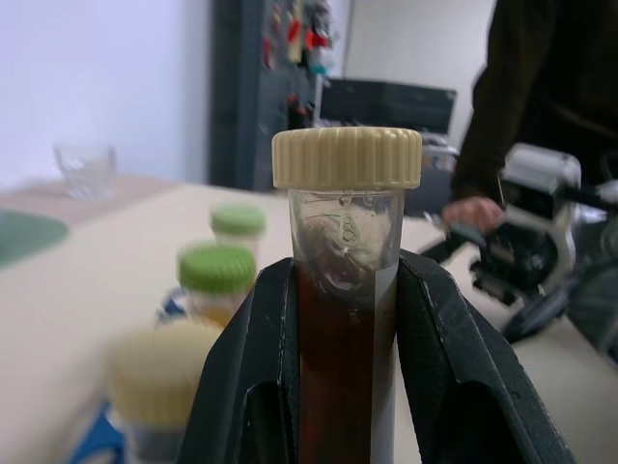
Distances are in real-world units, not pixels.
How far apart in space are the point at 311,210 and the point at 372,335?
0.030 metres

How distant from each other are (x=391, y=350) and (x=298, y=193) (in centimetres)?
4.2

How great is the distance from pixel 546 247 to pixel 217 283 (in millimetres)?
239

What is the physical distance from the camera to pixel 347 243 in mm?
79

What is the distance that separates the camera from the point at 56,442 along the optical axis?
7.95 inches

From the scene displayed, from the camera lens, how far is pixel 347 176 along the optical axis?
0.075 meters

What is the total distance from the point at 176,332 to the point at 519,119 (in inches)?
30.41

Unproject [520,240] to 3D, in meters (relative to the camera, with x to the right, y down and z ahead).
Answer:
(0.155, 0.004, 0.278)

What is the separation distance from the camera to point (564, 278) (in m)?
0.283

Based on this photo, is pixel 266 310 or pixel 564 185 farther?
pixel 564 185

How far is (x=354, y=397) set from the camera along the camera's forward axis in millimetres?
87

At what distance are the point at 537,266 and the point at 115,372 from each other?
0.277 metres

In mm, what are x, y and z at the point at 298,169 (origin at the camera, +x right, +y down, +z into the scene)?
(-2, -13, 79)

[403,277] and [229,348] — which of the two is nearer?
[229,348]

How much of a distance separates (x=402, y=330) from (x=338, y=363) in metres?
0.016

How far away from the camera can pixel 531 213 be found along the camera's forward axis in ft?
0.895

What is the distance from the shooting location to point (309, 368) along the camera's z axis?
87 mm

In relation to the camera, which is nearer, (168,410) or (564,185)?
(168,410)

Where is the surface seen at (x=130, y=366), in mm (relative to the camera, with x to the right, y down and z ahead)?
(-48, 36, 103)

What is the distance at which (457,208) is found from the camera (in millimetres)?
694

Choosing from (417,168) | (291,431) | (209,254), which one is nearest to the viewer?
(291,431)

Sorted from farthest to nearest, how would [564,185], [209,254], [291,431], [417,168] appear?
[564,185] > [209,254] > [417,168] > [291,431]

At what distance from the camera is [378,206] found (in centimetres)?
7.8
